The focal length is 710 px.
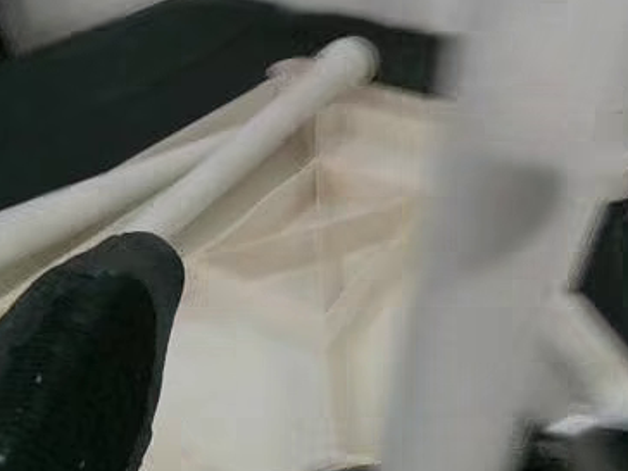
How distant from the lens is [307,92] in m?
0.631

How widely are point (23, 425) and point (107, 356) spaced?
0.013m

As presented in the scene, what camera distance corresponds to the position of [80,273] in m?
0.082

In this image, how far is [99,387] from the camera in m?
0.075

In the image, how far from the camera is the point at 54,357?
7.1 cm

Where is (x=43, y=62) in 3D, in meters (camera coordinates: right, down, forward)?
(-0.306, -0.196, 0.800)

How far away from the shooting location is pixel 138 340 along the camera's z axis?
8.4 centimetres

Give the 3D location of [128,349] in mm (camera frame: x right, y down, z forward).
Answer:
(-21, 13, 81)

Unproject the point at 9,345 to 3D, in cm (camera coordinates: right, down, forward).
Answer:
(-3.0, 1.1, 7.2)

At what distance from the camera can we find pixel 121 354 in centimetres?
8.0

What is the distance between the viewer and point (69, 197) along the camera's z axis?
0.492 m

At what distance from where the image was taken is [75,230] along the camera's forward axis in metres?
0.481

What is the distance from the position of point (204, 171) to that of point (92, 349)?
0.447m

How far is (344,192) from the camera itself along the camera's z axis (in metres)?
0.578

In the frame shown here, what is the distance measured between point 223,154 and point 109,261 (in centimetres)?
46.2
